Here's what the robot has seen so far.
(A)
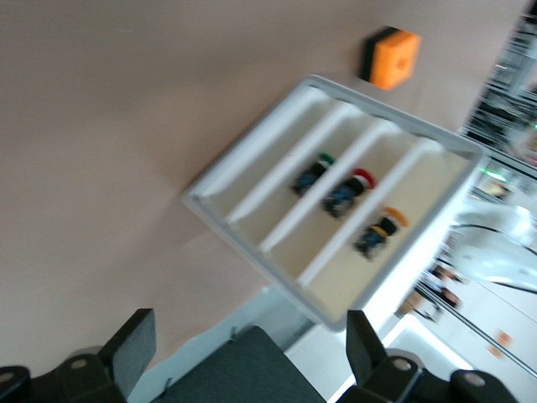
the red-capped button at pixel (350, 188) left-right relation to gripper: right
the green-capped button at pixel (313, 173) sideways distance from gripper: 8cm to the right
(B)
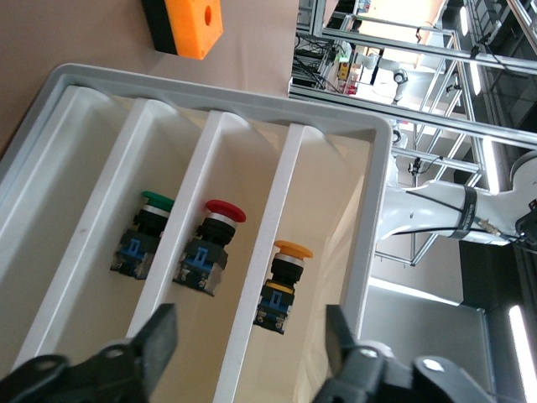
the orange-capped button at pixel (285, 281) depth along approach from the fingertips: 12cm
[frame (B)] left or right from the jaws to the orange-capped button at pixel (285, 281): right
